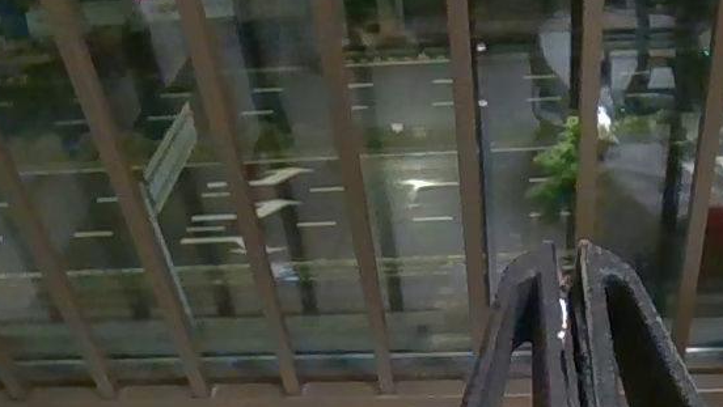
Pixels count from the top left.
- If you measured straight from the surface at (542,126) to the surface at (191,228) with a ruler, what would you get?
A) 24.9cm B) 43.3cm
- B
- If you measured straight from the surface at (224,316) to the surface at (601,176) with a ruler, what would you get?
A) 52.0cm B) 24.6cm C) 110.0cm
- A
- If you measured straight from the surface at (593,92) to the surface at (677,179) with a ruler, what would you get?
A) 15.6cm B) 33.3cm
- A
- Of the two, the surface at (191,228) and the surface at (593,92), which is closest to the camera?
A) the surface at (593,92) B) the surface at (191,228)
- A
